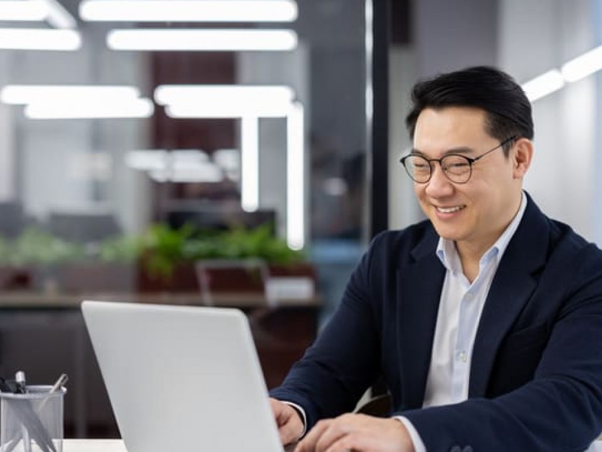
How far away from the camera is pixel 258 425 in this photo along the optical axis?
1398 millimetres

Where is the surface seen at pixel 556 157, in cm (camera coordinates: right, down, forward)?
(84, -23, 320)

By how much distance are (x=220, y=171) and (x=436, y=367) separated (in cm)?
186

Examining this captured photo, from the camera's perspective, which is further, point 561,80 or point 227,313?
point 561,80

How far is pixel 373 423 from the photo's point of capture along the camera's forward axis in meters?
1.52

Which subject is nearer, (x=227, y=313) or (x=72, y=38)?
(x=227, y=313)

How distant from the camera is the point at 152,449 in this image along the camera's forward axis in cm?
157

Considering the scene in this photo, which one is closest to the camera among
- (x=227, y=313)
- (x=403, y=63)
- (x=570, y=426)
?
(x=227, y=313)

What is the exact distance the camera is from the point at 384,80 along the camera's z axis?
3.21 m

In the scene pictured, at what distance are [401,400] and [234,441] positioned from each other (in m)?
0.73

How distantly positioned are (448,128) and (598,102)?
1.54 meters

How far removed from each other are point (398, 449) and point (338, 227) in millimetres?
2118

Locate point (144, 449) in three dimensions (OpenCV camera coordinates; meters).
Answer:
(-0.25, 0.36, 1.59)

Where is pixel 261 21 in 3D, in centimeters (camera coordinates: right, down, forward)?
(-14, -75, 360)

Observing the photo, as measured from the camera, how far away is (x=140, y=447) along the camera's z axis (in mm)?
1590

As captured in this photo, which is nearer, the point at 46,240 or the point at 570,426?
the point at 570,426

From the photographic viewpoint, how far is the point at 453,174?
1918 mm

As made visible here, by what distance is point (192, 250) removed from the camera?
145 inches

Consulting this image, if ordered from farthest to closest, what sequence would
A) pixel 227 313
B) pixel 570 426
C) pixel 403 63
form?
1. pixel 403 63
2. pixel 570 426
3. pixel 227 313

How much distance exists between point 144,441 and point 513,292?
2.62 ft

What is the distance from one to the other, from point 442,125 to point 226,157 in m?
1.90

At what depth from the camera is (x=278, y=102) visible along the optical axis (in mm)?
3712

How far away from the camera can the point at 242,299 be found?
12.0 feet
